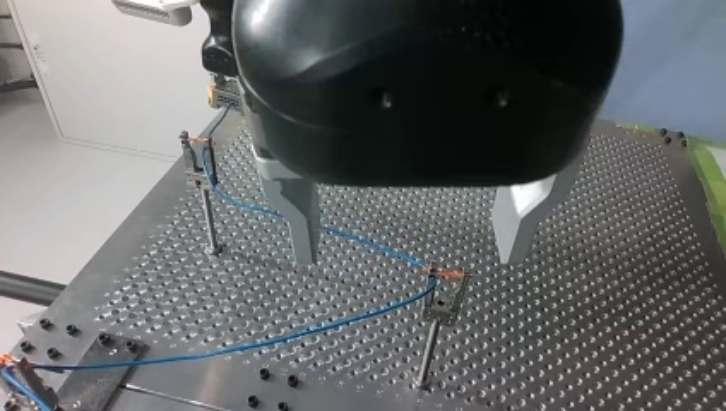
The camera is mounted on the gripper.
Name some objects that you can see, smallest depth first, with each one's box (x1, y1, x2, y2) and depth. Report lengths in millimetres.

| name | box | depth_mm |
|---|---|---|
| metal post stand | [180, 132, 223, 255] | 576 |
| blue cable | [202, 147, 426, 267] | 655 |

